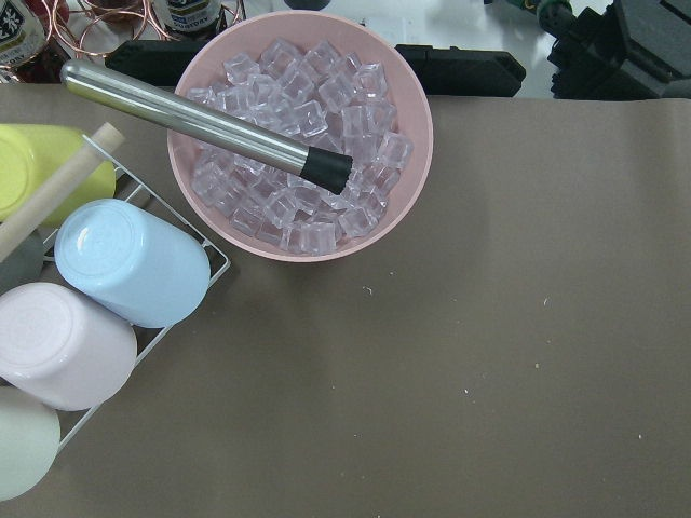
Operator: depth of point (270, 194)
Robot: About 41.1 cm
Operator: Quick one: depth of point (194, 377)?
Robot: About 43.4 cm
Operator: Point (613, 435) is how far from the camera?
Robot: About 45.4 cm
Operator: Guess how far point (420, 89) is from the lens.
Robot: About 38.9 cm
